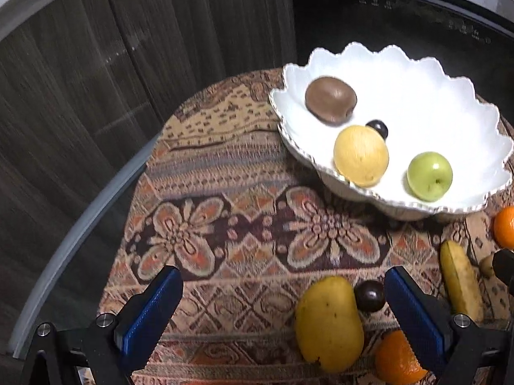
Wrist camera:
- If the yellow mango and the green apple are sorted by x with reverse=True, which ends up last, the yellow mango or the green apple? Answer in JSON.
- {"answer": "the yellow mango"}
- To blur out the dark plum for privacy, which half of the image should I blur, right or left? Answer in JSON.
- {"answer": "right"}
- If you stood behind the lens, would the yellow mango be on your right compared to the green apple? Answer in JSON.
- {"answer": "no"}
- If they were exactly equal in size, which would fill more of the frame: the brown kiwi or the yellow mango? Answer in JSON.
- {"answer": "the yellow mango"}
